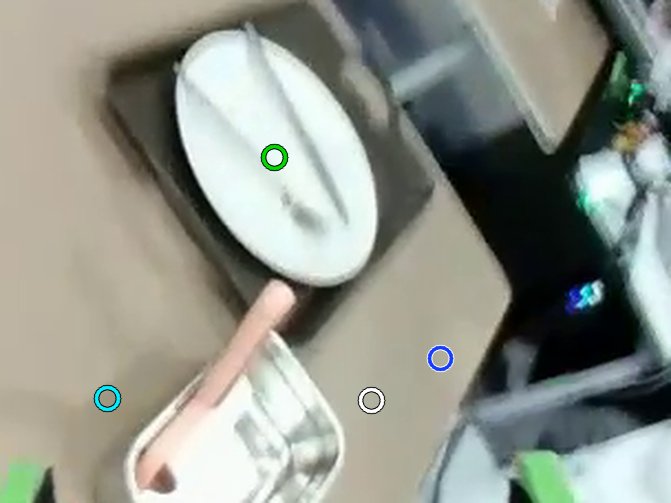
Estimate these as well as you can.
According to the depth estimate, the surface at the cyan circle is 520 millimeters from the camera.
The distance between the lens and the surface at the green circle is 743 millimeters.
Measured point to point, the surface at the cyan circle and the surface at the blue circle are 425 millimeters apart.
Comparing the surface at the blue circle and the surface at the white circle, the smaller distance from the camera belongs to the surface at the white circle.
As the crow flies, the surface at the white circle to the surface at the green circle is 243 millimeters.
